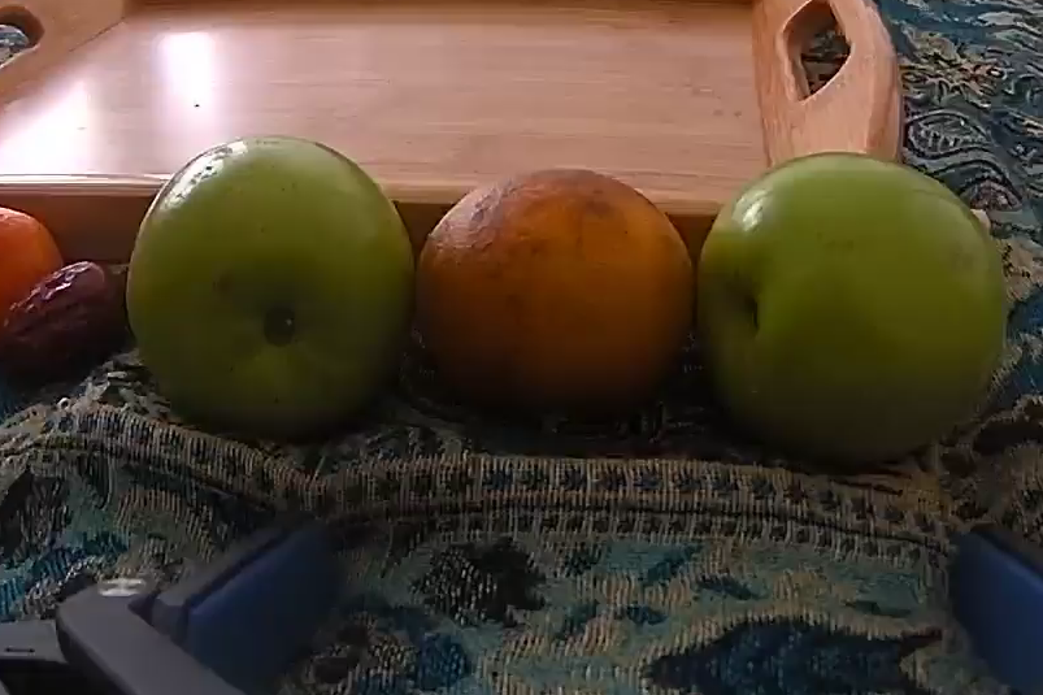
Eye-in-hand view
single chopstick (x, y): Not visible.
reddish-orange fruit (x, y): (559, 287)
